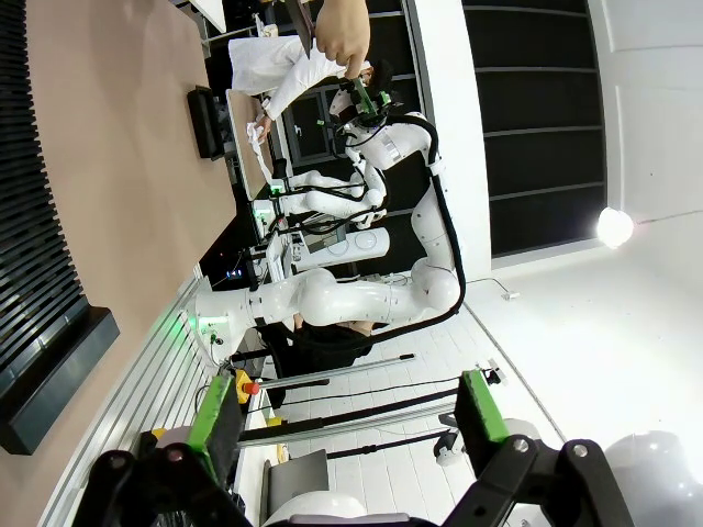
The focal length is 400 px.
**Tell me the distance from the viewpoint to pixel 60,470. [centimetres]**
24.3

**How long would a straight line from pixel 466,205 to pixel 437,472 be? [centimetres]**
321.8

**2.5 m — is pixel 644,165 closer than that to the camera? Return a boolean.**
false

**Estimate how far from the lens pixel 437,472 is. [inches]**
109.2

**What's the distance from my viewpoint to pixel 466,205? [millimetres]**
4803

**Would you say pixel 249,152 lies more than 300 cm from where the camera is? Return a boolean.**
false

